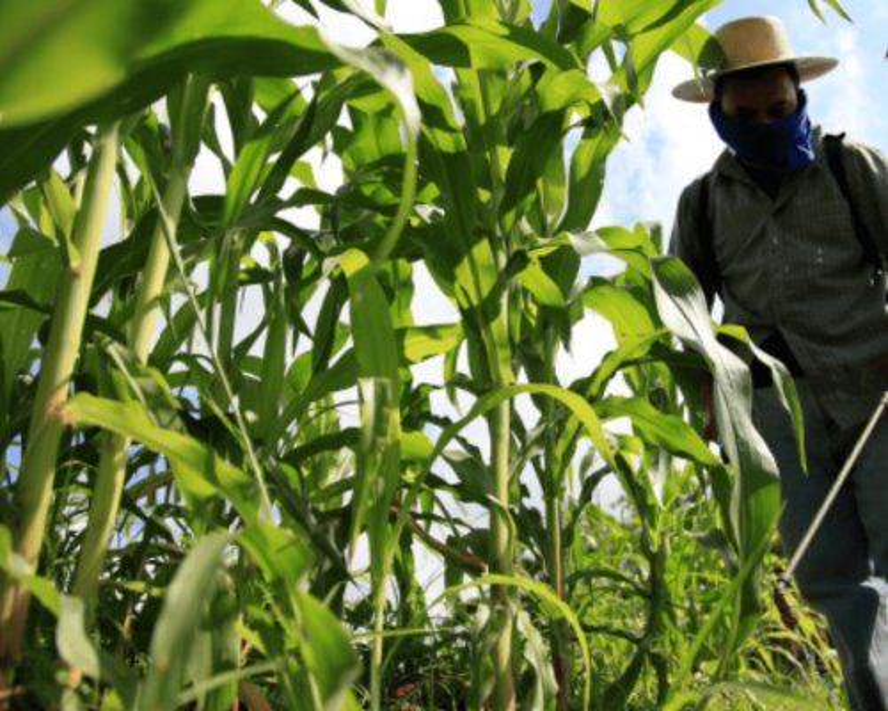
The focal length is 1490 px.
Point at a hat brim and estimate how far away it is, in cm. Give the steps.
Position in the image: (709, 80)
Opposite edges: (672, 93), (837, 59)
Apparent size = sqrt((837 - 672)**2 + (93 - 59)**2) = 168 px
True size ~ 36.7 cm
Distance from the camera = focal length * true size / apparent size = 1490 * 36.7 / 168 = 325.5 cm
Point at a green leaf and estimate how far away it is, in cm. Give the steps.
Position in the image: (727, 411)
Opposite edges: (673, 258), (755, 614)
Apparent size = sqrt((755 - 673)**2 + (614 - 258)**2) = 365 px
True size ~ 48.3 cm
Distance from the camera = focal length * true size / apparent size = 1490 * 48.3 / 365 = 197.2 cm
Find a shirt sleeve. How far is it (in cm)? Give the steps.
Position in the image: (695, 239)
Opposite edges: (686, 187), (709, 306)
Apparent size = sqrt((709 - 686)**2 + (306 - 187)**2) = 121 px
True size ~ 26.6 cm
Distance from the camera = focal length * true size / apparent size = 1490 * 26.6 / 121 = 327.6 cm
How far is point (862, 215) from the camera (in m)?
3.055
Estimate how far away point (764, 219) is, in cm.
316.3
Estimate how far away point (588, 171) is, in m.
2.385
